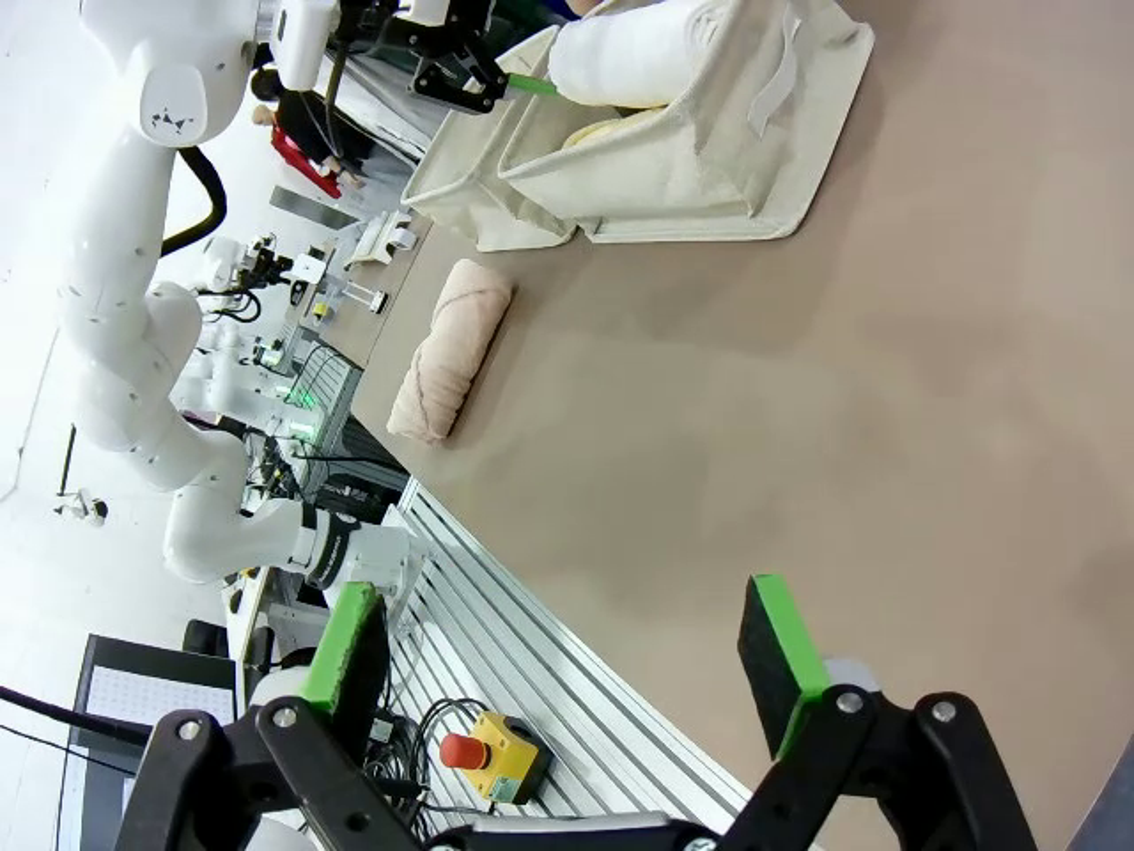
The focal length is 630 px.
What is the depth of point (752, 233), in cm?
41.5
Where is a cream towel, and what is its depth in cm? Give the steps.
Position in the image: (473, 300)
Edges: (413, 437), (487, 270)
Size in the image = sqrt((487 - 413)**2 + (437 - 270)**2) = 183 px
Actual size ~ 20.7 cm
Distance from the camera = focal length * actual size / size in the image = 630 * 20.7 / 183 = 71.3 cm
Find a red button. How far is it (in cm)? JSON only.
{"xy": [463, 752], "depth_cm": 59.8}
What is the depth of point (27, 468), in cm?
314.0
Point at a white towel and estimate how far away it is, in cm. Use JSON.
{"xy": [635, 57], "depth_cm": 38.0}
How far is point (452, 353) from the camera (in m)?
0.693
